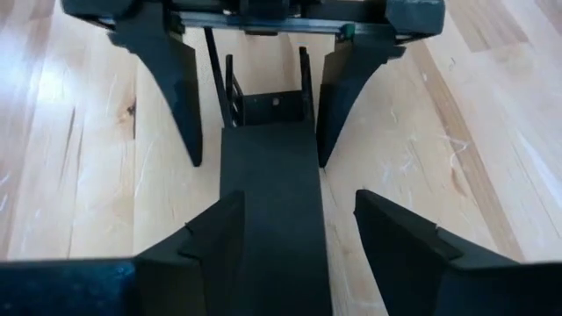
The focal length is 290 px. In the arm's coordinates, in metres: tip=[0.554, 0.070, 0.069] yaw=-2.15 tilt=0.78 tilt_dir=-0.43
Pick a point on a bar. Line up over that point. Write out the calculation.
Bar: at (273, 219)
Where the gripper would land: (309, 218)
Error right in the picture ≈ -0.017 m
Error up in the picture ≈ 0.000 m
Picture right, in the arm's axes = (cos(yaw), sin(yaw)) = (cos(-2.15), sin(-2.15)) = (-0.547, -0.837)
Picture up, in the arm's axes = (-sin(yaw), cos(yaw)) = (0.837, -0.547)
Move = error right · picture right + error up · picture up = -0.017 · (-0.547, -0.837) + 0.000 · (0.837, -0.547) = (0.009, 0.014) m
Target = tip + move = (0.554, 0.070) + (0.009, 0.014) = (0.563, 0.084) m
Length of the move = √(0.009² + 0.014²) = 0.017 m
Lined up to begin with (within 0.02 m)? 0.017 < 0.02, so yes
